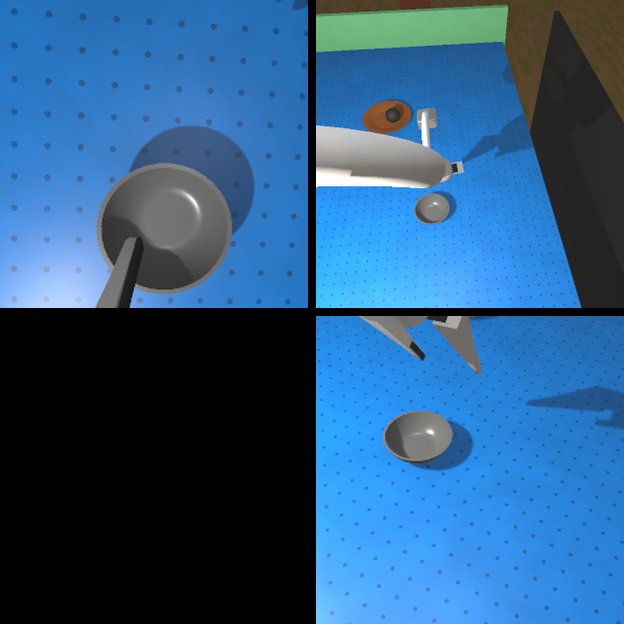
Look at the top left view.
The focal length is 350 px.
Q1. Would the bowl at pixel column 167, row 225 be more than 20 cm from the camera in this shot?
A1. yes

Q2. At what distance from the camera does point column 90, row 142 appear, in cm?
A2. Roughly 25.8 cm.

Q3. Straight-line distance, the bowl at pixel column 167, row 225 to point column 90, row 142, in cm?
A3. Roughly 8.0 cm in a straight line.

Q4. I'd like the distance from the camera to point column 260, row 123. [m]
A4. Depth: 0.241 m.

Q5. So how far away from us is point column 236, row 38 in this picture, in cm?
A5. Its depth is about 23.7 cm.

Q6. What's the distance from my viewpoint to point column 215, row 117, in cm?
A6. Somewhere near 24.4 cm.

